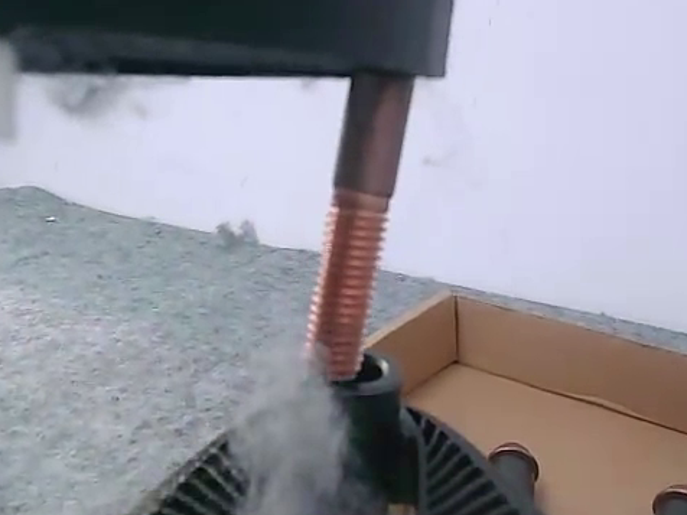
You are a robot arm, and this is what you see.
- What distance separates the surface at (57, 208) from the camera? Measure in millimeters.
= 622
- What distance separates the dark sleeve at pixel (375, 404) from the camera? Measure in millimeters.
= 105
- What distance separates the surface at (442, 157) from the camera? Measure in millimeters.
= 437
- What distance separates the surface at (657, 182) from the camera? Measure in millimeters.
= 374
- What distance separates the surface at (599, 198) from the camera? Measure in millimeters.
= 393
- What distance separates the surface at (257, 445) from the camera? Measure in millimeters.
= 99
